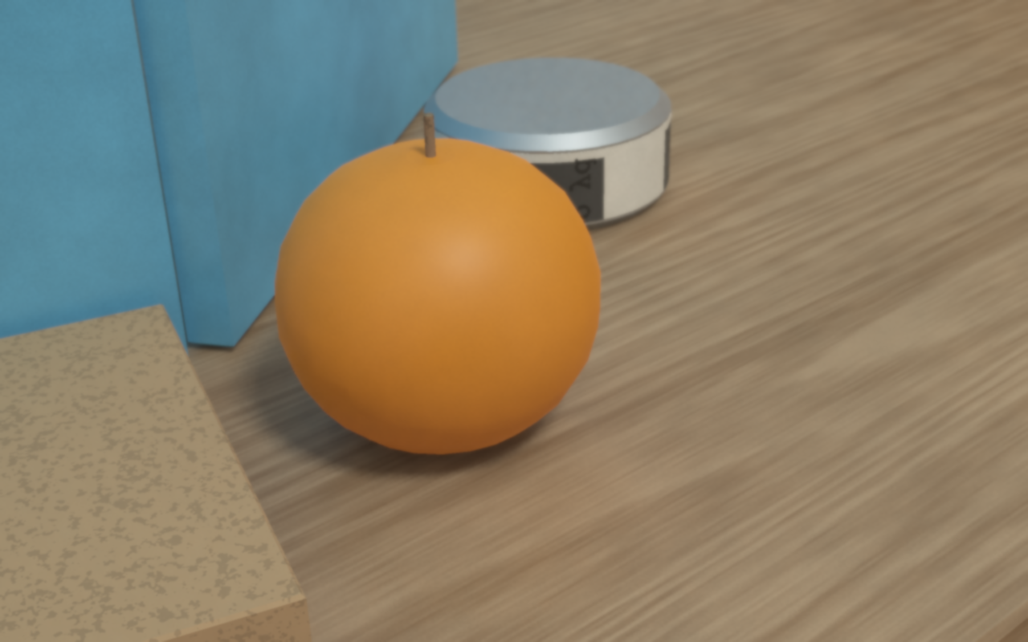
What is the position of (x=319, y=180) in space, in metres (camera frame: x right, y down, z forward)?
(-0.063, -0.046, 0.448)

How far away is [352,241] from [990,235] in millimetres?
237

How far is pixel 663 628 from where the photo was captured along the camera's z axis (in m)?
0.289

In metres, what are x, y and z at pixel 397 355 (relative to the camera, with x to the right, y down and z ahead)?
(-0.026, 0.008, 0.306)

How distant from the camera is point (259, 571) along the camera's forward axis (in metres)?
0.275

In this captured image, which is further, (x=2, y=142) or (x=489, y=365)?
(x=2, y=142)

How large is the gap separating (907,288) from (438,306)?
178mm

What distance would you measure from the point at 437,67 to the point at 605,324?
210 millimetres

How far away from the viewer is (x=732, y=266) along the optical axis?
434mm

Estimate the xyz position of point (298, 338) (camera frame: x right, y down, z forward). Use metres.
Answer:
(-0.050, 0.004, 0.320)

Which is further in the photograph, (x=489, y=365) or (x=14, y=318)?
(x=14, y=318)

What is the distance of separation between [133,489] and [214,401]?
7.2 centimetres

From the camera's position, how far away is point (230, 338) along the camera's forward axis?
15.36 inches

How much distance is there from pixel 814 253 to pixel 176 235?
0.198 m

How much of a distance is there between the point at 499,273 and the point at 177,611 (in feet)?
0.326

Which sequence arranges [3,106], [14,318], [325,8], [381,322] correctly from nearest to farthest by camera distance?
[381,322], [3,106], [14,318], [325,8]

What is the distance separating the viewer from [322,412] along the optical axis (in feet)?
1.197

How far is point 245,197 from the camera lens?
0.390m

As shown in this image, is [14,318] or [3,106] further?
[14,318]

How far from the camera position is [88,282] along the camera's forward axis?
0.369 meters

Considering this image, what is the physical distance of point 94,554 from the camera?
28.1 centimetres

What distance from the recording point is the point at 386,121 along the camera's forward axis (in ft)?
1.682

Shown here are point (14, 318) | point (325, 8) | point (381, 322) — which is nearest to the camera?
point (381, 322)
